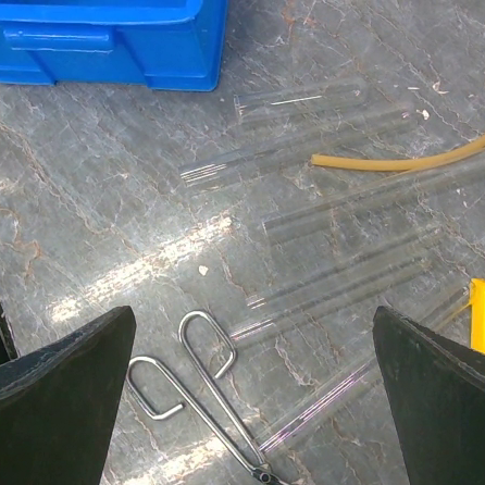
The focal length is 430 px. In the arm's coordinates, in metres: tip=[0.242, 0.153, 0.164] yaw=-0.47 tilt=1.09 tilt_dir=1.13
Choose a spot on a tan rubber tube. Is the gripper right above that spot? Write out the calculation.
Tan rubber tube: at (456, 152)
Where the gripper would land: (267, 341)
Gap right in the image ≈ 0.140 m
Gap up in the image ≈ 0.133 m
Image right, in the arm's axes = (cos(yaw), sin(yaw)) = (cos(-0.47), sin(-0.47)) = (0.892, -0.453)
Image up, in the arm's axes = (-sin(yaw), cos(yaw)) = (0.453, 0.892)
Move = gap right · image right + gap up · image up = 0.140 · (0.892, -0.453) + 0.133 · (0.453, 0.892) = (0.185, 0.055) m
New position = tip + move = (0.242, 0.153) + (0.185, 0.055) = (0.427, 0.208) m
Distance to move = √(0.185² + 0.055²) = 0.193 m
Lined up (within 0.02 m)? 0.193 ≥ 0.02, so no
